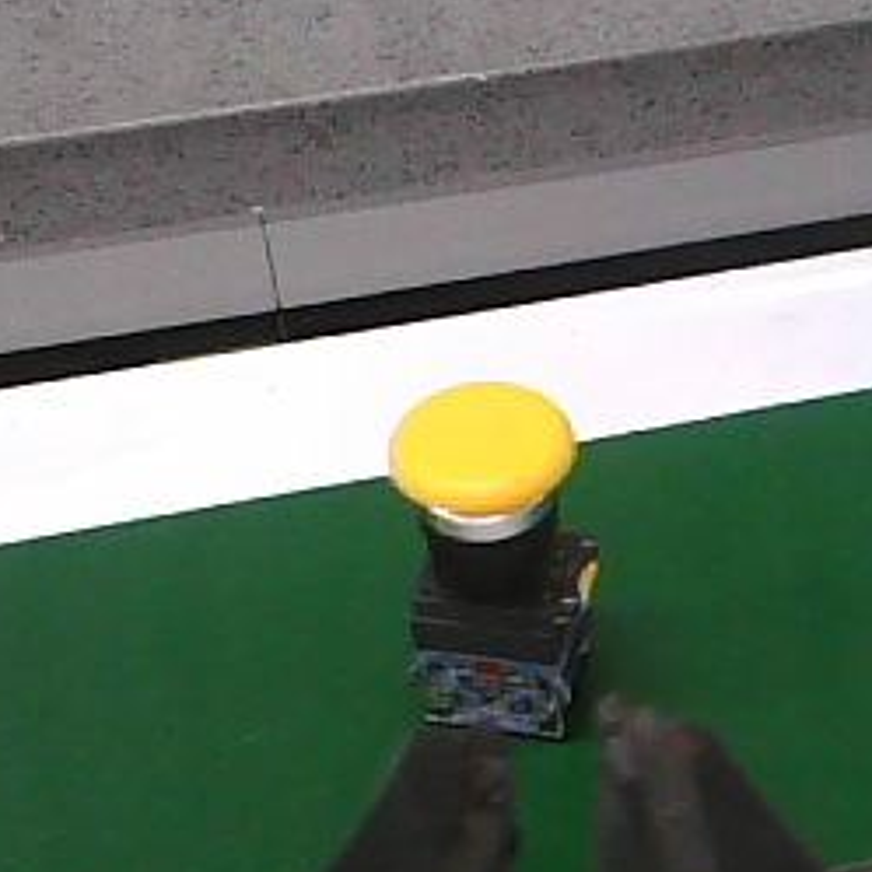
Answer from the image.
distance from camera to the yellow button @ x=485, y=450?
Roughly 0.337 m from the viewpoint.
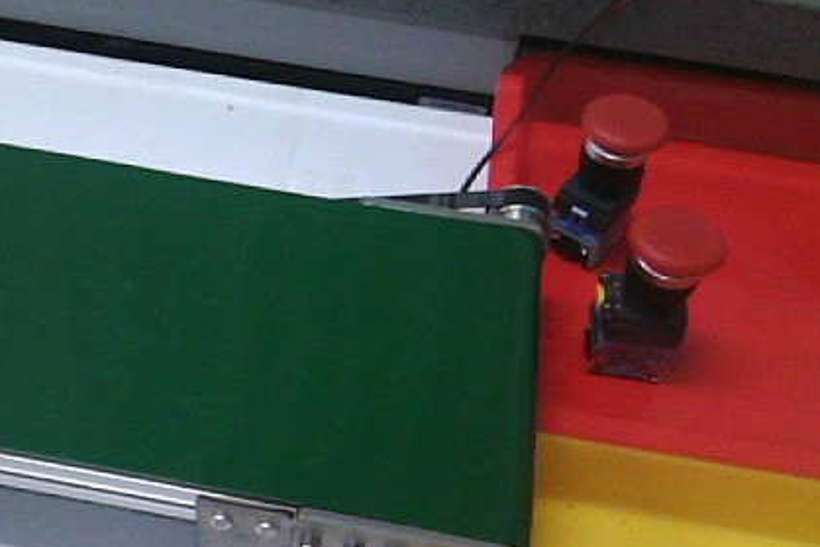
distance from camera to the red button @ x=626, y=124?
Roughly 0.430 m from the viewpoint.
